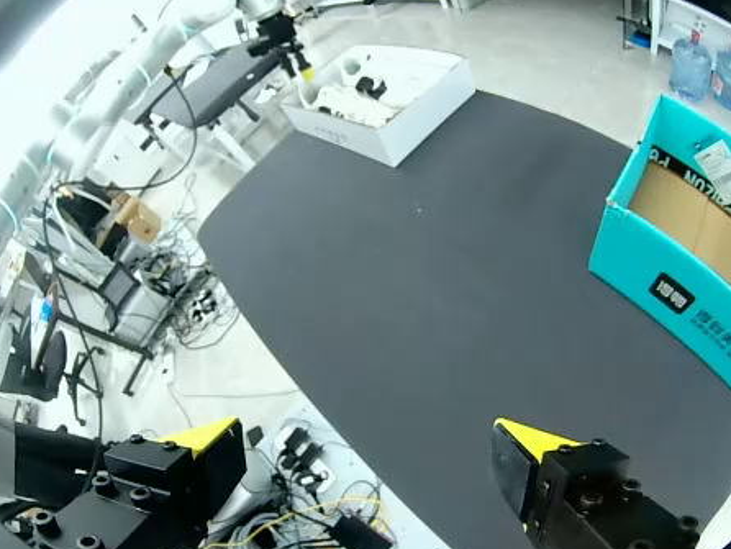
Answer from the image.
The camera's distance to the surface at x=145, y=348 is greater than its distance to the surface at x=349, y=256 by 120.8cm.
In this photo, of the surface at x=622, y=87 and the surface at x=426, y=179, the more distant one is the surface at x=622, y=87.
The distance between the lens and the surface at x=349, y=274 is 58.5cm.
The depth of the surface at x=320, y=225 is 66.6cm.
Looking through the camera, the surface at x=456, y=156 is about 61.7cm away.
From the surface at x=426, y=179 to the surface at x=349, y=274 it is 22.7cm.
